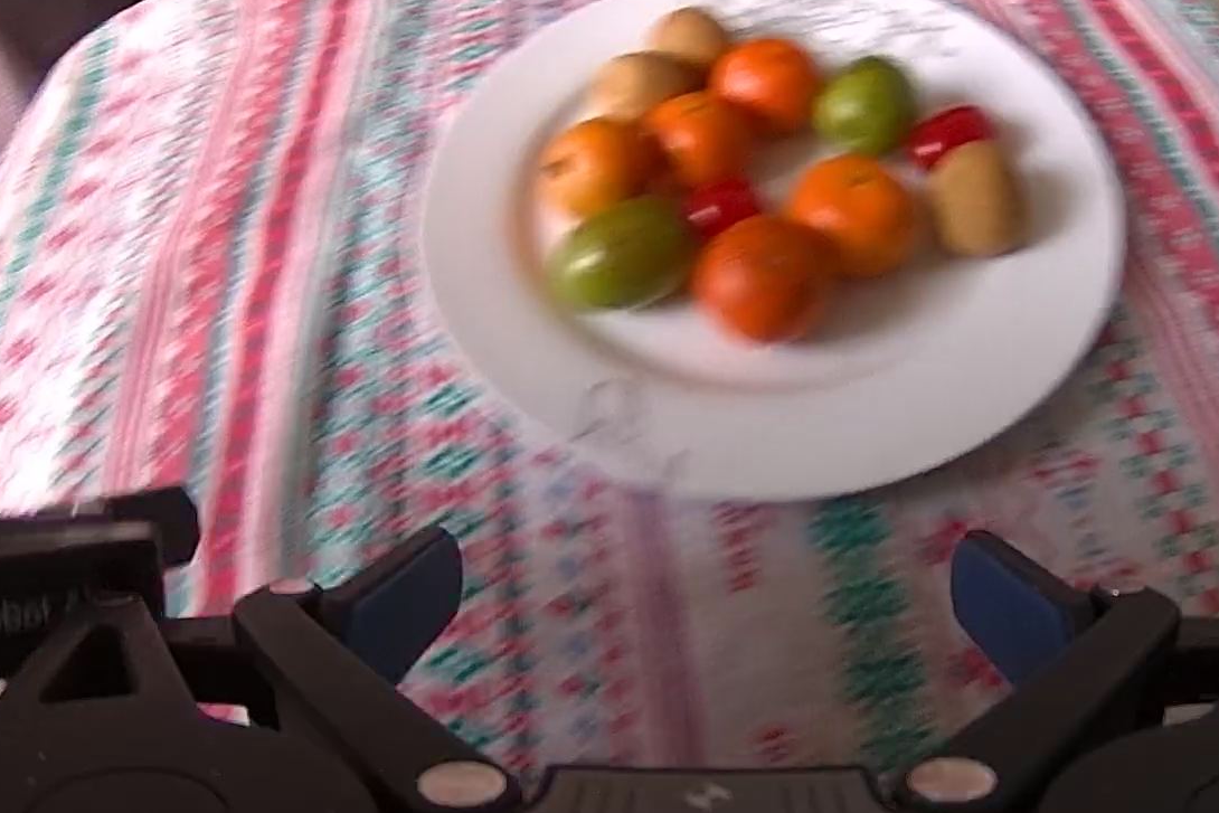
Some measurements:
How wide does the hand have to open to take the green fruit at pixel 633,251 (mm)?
26
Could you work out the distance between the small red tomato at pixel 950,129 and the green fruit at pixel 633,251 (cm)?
9.9
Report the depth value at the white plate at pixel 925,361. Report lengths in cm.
20.2
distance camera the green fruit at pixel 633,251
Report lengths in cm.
20.5
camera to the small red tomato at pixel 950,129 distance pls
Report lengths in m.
0.228
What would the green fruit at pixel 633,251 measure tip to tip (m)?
0.038
